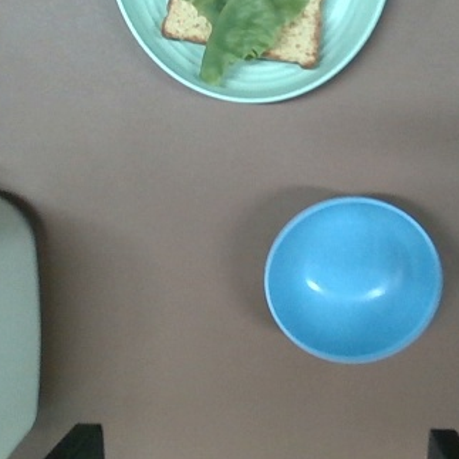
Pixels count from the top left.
Question: What's the z-distance of the blue bowl @ <351, 266> from the camera?
Answer: 46.4cm

Question: Measure the width of the blue bowl @ <351, 266> from the image.
Answer: 13.8cm

